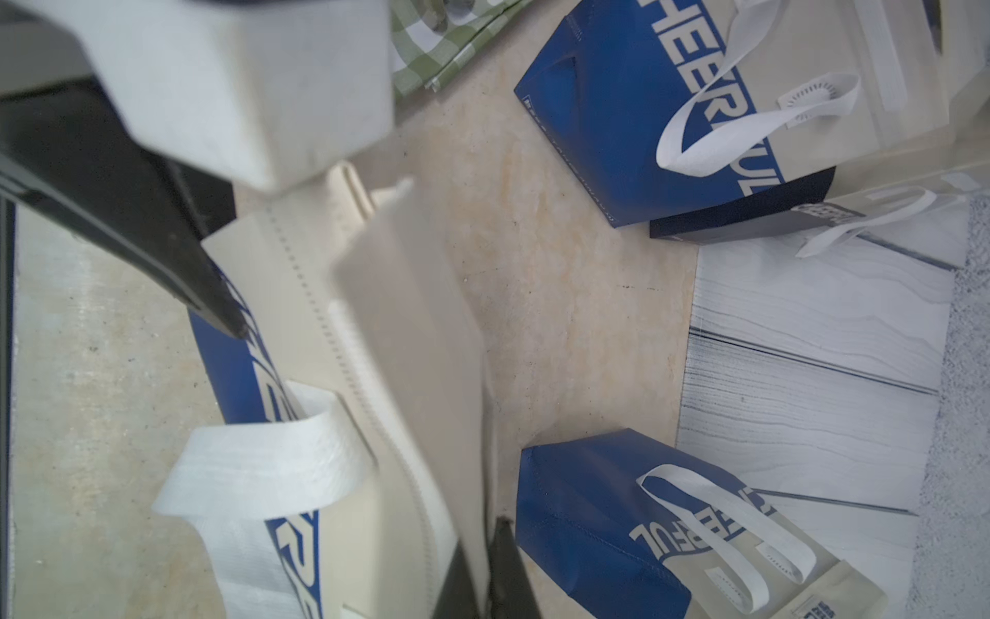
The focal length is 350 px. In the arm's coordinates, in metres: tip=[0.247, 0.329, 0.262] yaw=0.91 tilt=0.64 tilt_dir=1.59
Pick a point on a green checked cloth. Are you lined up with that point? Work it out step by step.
Green checked cloth: pixel (431, 54)
Spot straight below the gripper: (353, 369)
Offset right in the image ≈ 0.064 m
Offset up in the image ≈ 0.252 m
Image right, in the arm's axes = (cos(yaw), sin(yaw)) = (cos(0.91), sin(0.91)) = (0.614, 0.790)
Image up, in the arm's axes = (-sin(yaw), cos(yaw)) = (-0.790, 0.614)
Move = offset right · image right + offset up · image up = 0.064 · (0.614, 0.790) + 0.252 · (-0.790, 0.614) = (-0.160, 0.205) m
Target = tip + move = (0.247, 0.329) + (-0.160, 0.205) = (0.087, 0.534) m
Length of the move = √((-0.160)² + 0.205²) = 0.260 m
Lined up (within 0.02 m)? 0.260 ≥ 0.02, so no
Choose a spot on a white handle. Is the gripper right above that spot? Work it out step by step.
White handle: pixel (733, 138)
Spot straight below the gripper: (353, 369)
Offset right in the image ≈ 0.209 m
Offset up in the image ≈ 0.157 m
Image right, in the arm's axes = (cos(yaw), sin(yaw)) = (cos(0.91), sin(0.91)) = (0.614, 0.790)
Image up, in the arm's axes = (-sin(yaw), cos(yaw)) = (-0.790, 0.614)
Move = offset right · image right + offset up · image up = 0.209 · (0.614, 0.790) + 0.157 · (-0.790, 0.614) = (0.004, 0.262) m
Target = tip + move = (0.247, 0.329) + (0.004, 0.262) = (0.251, 0.591) m
Length of the move = √(0.004² + 0.262²) = 0.262 m
Lined up (within 0.02 m)? 0.262 ≥ 0.02, so no
